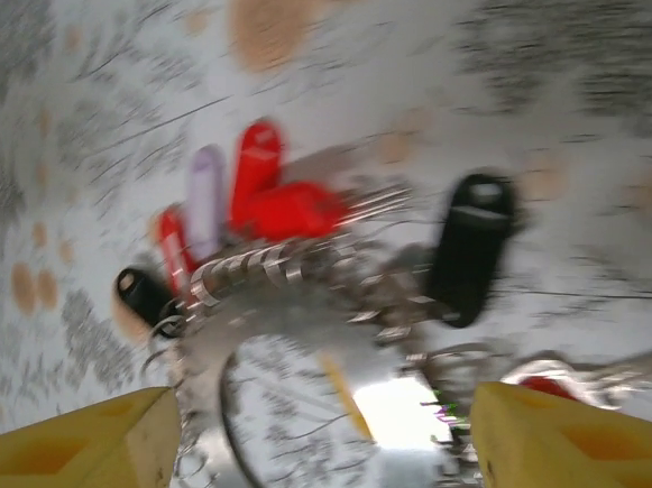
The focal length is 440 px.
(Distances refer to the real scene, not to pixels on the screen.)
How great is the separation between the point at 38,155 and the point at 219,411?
217 mm

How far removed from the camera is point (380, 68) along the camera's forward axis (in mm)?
148

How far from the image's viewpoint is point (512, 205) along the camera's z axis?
0.13 metres

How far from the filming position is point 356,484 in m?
0.17

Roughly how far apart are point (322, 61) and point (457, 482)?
0.16m

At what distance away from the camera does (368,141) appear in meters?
0.15

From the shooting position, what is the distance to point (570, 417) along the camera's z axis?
0.239ft

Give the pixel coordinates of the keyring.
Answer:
[294,305]

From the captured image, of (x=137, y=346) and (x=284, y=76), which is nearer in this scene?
(x=284, y=76)

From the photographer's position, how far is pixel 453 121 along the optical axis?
13.7 cm

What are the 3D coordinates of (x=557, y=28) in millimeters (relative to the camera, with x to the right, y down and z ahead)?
(63, -59, 118)

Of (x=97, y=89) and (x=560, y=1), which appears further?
(x=97, y=89)

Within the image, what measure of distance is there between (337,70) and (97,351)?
233mm

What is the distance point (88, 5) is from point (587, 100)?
0.847 ft

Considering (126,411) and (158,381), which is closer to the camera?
(126,411)

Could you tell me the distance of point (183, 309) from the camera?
0.22m

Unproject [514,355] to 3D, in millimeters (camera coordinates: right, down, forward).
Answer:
(58, 34, 135)

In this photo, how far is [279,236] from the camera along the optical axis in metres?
0.17
